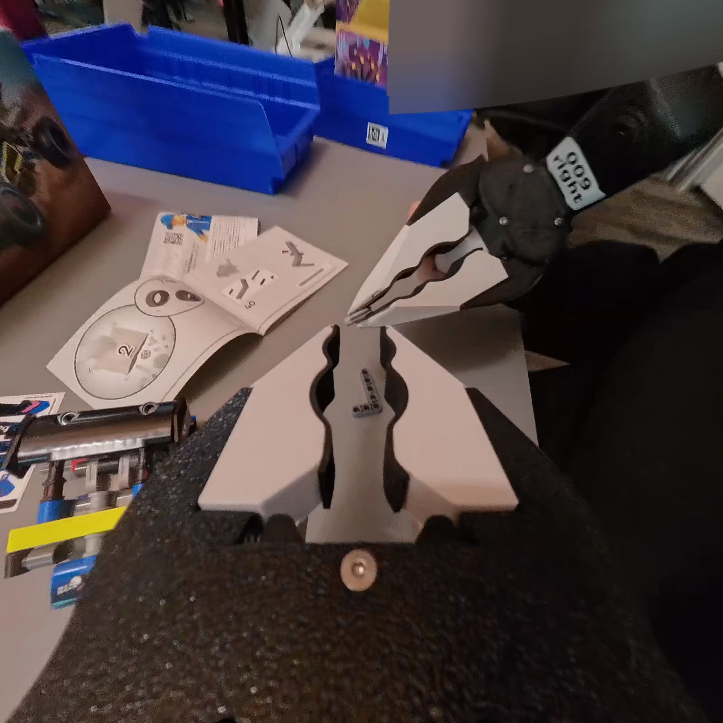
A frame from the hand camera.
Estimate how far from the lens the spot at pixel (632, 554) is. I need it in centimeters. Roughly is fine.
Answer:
15 centimeters
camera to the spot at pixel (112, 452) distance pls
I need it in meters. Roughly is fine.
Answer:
0.14 meters
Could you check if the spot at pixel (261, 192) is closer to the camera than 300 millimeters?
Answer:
no
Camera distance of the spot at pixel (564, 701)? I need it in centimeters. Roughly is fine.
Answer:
4 centimeters
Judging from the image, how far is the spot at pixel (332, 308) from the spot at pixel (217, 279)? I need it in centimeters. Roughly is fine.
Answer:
11 centimeters
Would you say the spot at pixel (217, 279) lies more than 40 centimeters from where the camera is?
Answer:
no
